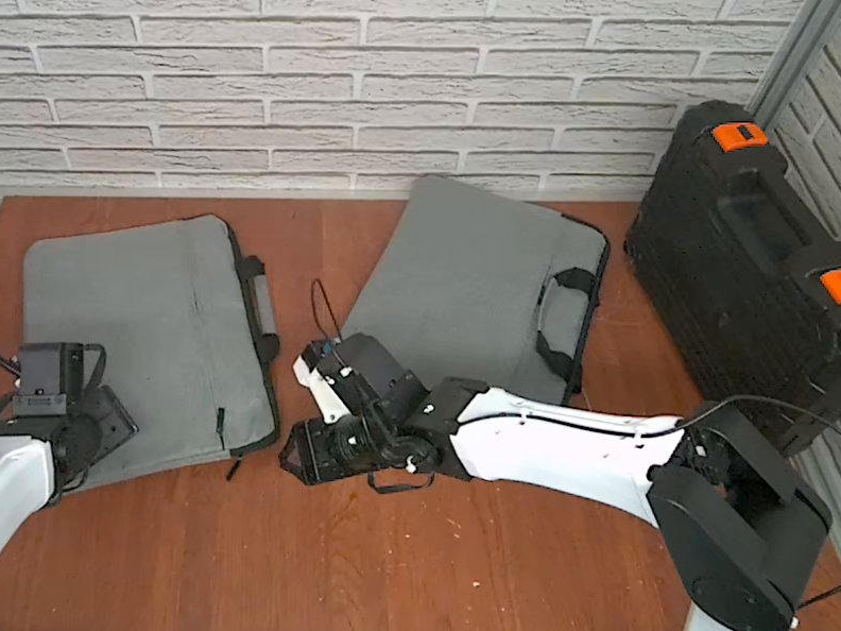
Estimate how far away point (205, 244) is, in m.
1.128
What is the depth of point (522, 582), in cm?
86.2
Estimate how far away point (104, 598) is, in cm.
84.5
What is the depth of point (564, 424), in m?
0.571
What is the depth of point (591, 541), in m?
0.889
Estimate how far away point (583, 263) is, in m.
1.108
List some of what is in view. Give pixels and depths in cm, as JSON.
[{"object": "black tool case orange latches", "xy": [766, 310], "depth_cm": 85.5}]
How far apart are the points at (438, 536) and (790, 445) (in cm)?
42.1
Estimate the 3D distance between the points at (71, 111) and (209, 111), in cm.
20.6
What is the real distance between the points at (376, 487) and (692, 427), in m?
0.333
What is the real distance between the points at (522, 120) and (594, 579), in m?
0.654
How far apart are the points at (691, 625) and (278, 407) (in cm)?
52.7
